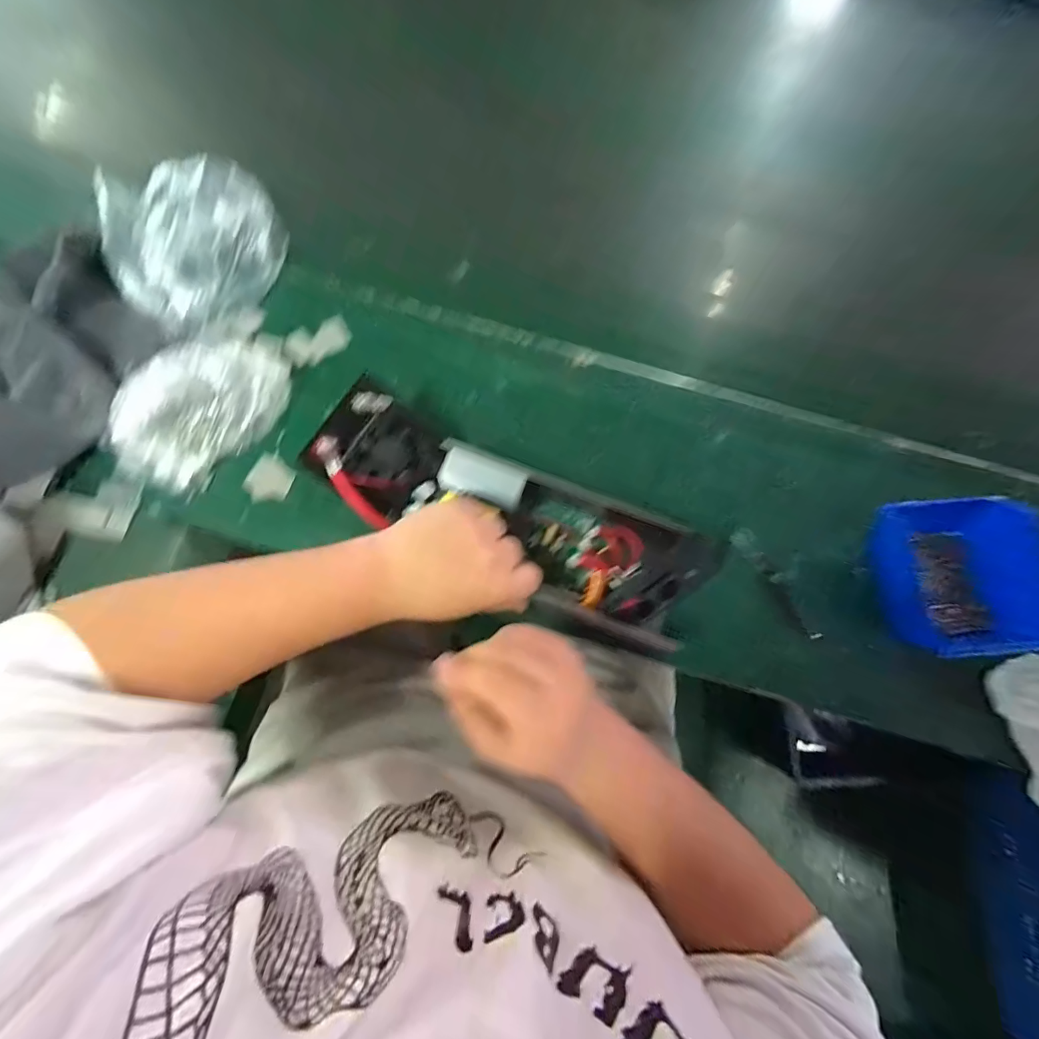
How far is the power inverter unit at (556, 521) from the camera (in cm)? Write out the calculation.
Endpoints: (315, 433), (675, 602)
Actual span ≈ 33.9 cm
Span in pixels = √((675 - 315)² + (602 - 433)²) = 398 px
Focal length ≈ 470 px
Depth = focal length · actual span / span in pixels = 470 · 33.9 / 398 = 40.0 cm
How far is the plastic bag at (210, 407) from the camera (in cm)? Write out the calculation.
Endpoints: (109, 407), (287, 407)
Actual span ≈ 16.5 cm
Span in pixels = 287 - 109 = 178 px
Depth = focal length · actual span / span in pixels = 470 · 16.5 / 178 = 43.6 cm
